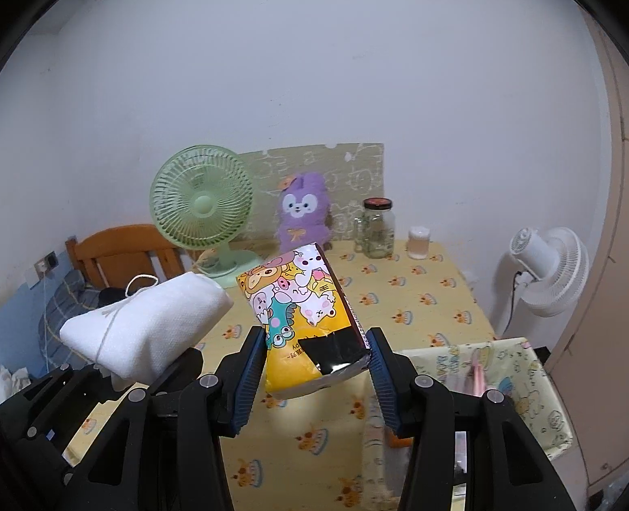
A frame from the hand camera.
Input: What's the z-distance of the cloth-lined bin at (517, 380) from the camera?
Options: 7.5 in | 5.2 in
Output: 7.5 in
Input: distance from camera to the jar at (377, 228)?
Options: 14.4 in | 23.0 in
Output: 23.0 in
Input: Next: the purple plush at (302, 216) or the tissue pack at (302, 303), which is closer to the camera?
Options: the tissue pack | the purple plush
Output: the tissue pack
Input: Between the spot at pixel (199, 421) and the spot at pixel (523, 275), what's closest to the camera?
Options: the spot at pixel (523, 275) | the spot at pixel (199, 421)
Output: the spot at pixel (199, 421)
